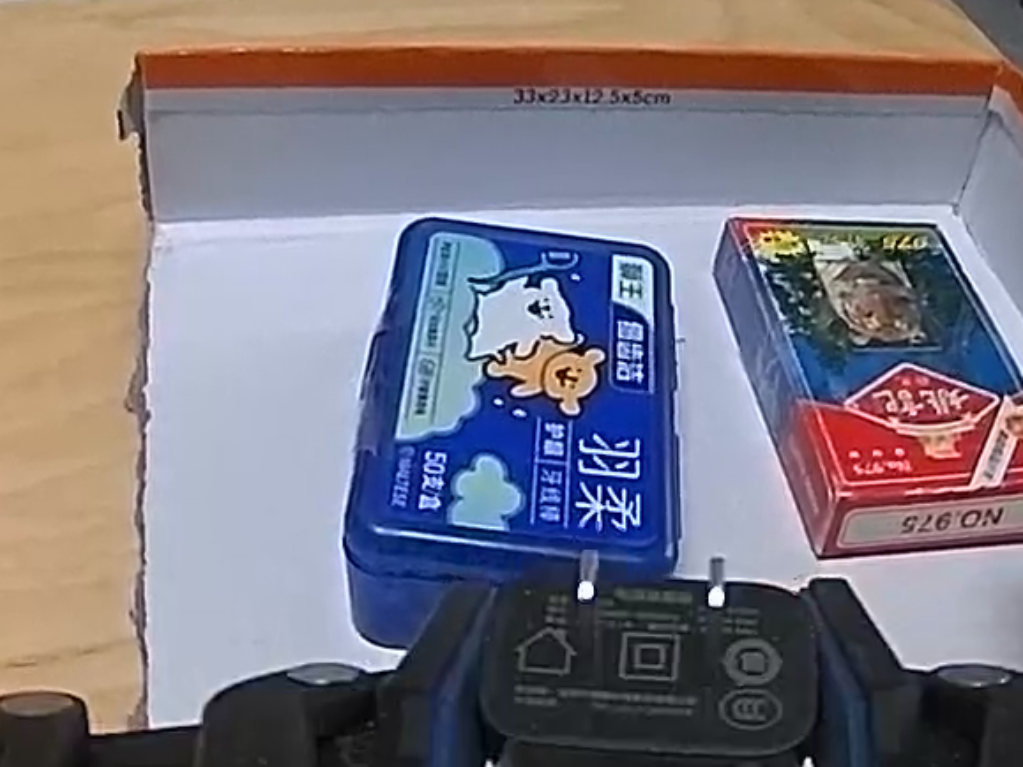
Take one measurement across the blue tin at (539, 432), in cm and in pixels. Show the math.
Actual size ≈ 5.9 cm
Edges: (359, 432), (677, 432)
Apparent size = 677 − 359 = 318 px
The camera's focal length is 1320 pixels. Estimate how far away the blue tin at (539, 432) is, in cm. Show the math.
Depth = focal length × actual size / apparent size = 1320 × 5.9 / 318 = 24.5 cm
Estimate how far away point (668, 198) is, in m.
0.34
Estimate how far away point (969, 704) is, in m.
0.10
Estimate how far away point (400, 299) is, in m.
0.26
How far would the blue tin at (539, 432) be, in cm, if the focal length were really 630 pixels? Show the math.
Depth = focal length × actual size / apparent size = 630 × 5.9 / 318 = 11.7 cm
